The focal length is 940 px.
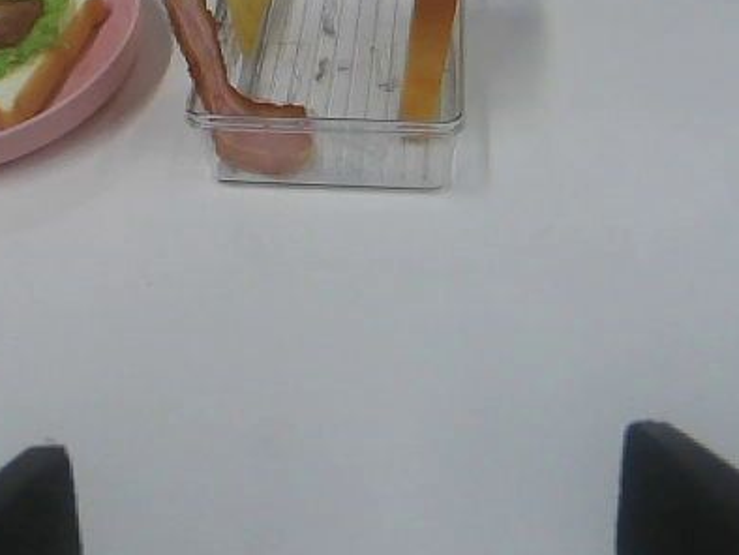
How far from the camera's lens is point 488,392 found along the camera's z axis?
400mm

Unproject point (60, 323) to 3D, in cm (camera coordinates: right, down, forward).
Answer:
(-14.0, 2.1, 42.4)

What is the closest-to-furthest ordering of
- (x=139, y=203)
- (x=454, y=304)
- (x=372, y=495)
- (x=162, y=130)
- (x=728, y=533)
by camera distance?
(x=728, y=533) < (x=372, y=495) < (x=454, y=304) < (x=139, y=203) < (x=162, y=130)

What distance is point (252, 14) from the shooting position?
54.2cm

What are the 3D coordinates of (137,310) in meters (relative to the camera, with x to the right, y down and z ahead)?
(-0.107, 0.015, 0.428)

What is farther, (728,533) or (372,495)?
(372,495)

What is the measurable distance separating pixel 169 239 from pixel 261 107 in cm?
8.4

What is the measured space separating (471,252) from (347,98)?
126 mm

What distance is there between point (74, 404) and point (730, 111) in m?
0.363

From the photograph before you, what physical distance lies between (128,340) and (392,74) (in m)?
0.217

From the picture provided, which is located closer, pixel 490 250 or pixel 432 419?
pixel 432 419

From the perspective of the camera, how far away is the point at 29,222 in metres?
0.462

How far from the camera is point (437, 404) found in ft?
1.300

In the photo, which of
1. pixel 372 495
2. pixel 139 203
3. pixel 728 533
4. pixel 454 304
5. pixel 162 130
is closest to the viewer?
pixel 728 533

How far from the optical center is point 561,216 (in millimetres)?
461

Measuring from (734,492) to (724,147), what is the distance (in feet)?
1.392

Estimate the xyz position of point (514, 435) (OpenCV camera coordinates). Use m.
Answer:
(0.059, 0.064, 0.387)

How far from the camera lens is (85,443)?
1.268ft

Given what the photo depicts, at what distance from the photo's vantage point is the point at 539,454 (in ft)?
1.254

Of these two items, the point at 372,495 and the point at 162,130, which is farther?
the point at 162,130

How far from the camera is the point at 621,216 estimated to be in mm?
461

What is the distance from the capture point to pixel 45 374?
407mm

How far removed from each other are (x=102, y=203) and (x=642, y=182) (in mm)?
271
